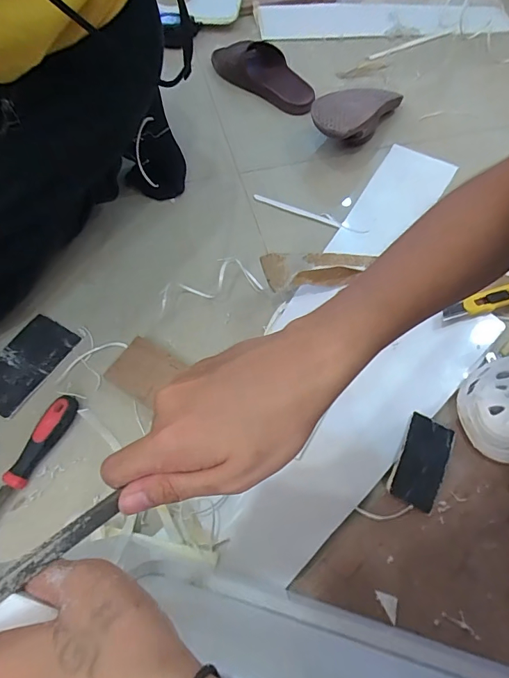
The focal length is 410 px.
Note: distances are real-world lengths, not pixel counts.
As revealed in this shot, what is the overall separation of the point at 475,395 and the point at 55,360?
50.6 centimetres

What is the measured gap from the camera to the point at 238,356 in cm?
23.4

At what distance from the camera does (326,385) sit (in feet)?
0.72

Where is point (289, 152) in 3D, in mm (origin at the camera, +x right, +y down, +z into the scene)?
(68, -360, 787)

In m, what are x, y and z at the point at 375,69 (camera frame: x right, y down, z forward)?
(0.250, -0.557, 0.837)

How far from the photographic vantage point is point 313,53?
2.854 ft

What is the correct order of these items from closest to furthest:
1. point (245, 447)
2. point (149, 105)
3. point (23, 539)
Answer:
point (245, 447)
point (23, 539)
point (149, 105)

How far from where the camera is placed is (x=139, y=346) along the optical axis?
530 mm

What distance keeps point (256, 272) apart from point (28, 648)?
1.582 ft

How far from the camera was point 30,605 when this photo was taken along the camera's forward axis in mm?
193

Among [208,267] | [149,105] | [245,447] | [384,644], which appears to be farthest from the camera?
[208,267]

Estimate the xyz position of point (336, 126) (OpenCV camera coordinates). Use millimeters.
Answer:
(128, -329, 631)

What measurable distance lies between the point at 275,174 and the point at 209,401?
582 mm

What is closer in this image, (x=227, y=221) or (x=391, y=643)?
(x=391, y=643)

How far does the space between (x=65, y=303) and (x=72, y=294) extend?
0.052 feet

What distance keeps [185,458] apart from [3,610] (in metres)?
0.10

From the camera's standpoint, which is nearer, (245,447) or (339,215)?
(245,447)

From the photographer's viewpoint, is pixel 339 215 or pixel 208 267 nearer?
pixel 208 267

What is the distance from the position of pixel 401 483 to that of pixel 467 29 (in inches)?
40.12

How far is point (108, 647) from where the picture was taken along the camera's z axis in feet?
0.52

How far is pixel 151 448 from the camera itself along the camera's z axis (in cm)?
21.1

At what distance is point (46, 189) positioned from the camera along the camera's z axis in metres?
0.44

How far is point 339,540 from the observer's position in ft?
1.42
